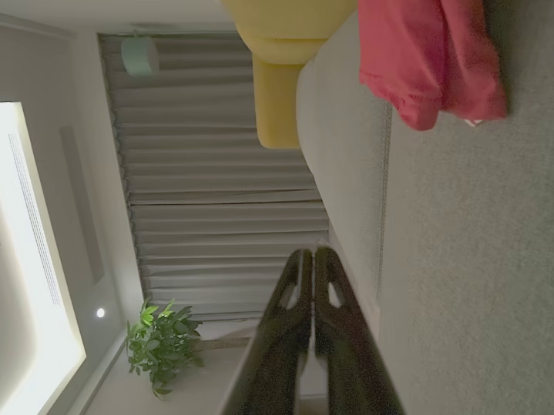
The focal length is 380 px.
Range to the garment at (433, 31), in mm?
roughly 176 mm

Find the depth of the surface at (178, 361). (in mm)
roughly 3382 mm

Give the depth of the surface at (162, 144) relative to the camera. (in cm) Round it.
roughly 378 cm

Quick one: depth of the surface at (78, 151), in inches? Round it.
roughly 143 in

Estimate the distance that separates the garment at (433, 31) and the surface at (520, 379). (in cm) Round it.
roughly 17 cm

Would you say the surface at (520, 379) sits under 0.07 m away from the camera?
no

